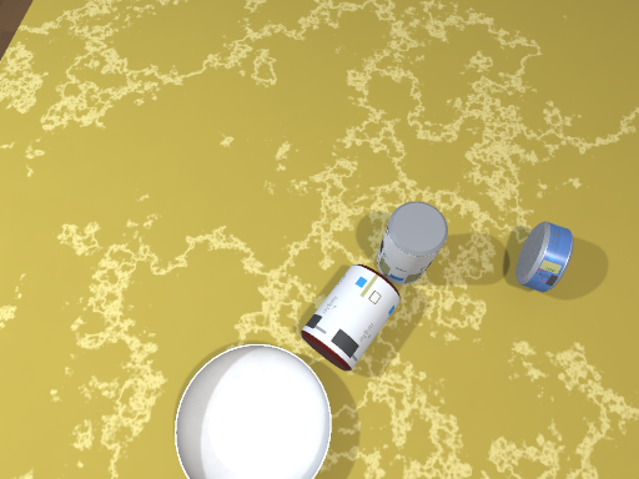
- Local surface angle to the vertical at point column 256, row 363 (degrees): 55 degrees
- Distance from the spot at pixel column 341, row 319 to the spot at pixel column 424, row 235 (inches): 5.2 inches
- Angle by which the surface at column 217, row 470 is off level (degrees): 32 degrees
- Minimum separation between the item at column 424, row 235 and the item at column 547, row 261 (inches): 4.4 inches
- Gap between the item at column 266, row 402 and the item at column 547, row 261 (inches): 10.9 inches
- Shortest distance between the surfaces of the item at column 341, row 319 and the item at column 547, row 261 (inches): 6.1 inches
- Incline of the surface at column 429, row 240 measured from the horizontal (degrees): 0 degrees
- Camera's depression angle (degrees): 68 degrees
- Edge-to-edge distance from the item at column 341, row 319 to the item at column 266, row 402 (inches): 0.8 inches
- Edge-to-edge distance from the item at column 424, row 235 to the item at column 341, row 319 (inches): 0.8 inches
